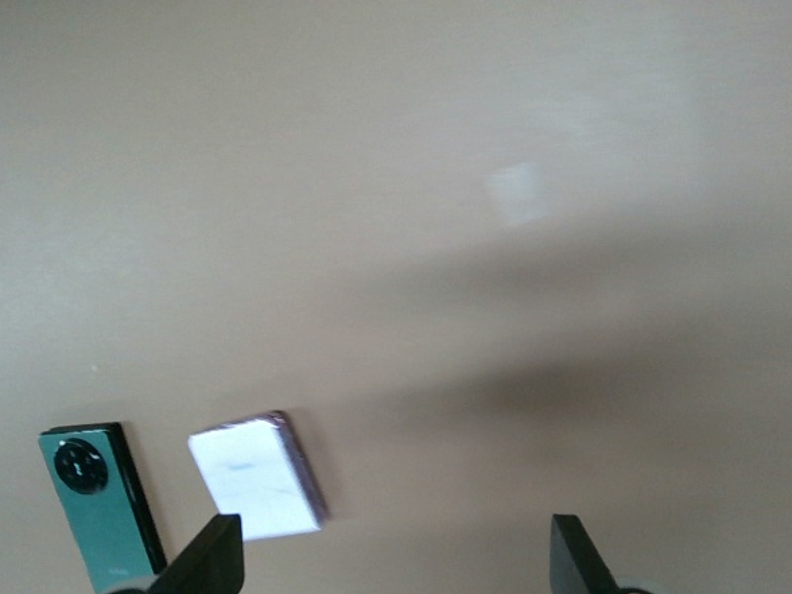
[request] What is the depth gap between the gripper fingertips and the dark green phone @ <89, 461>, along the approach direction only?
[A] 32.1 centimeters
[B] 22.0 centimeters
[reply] [B] 22.0 centimeters
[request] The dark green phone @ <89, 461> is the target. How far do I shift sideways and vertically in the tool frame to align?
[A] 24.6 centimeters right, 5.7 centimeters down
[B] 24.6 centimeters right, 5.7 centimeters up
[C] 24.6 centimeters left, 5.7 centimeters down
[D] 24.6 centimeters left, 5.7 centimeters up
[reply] [C] 24.6 centimeters left, 5.7 centimeters down
